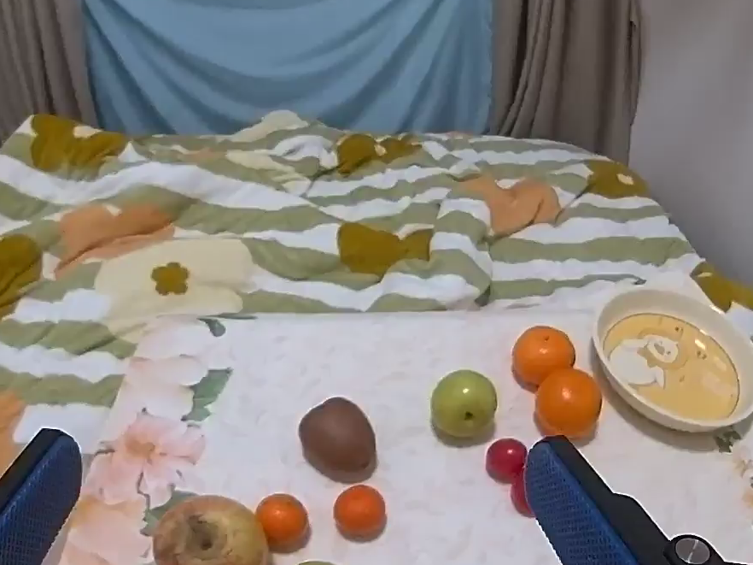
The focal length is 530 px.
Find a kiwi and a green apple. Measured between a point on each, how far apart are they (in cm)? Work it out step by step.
Kiwi: pixel (335, 431), depth ≈ 38.0 cm
Green apple: pixel (463, 400), depth ≈ 38.6 cm
Gap in the image plane ≈ 10.1 cm
Depth gap = 38.6 − 38.0 = 0.6 cm
Straight-line distance = √(gap in the image plane² + depth gap²) = √(10.1² + 0.6²) = 10.1 cm
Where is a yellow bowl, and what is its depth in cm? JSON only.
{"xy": [672, 353], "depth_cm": 44.3}
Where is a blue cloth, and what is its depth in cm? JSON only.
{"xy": [368, 33], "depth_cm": 150.3}
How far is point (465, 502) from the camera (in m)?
0.36
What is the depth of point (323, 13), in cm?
146.7
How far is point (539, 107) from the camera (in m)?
1.44
